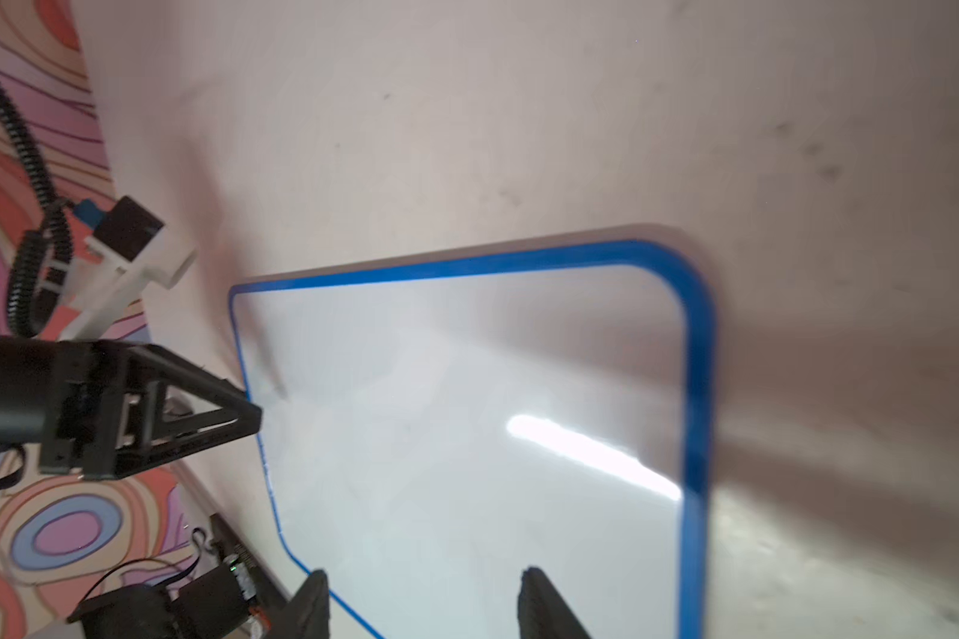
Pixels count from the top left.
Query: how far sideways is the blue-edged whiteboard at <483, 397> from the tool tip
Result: 19 millimeters right.
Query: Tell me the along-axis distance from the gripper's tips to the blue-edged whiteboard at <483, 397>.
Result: 71 millimeters.
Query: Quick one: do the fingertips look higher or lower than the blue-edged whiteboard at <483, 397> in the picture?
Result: Lower.
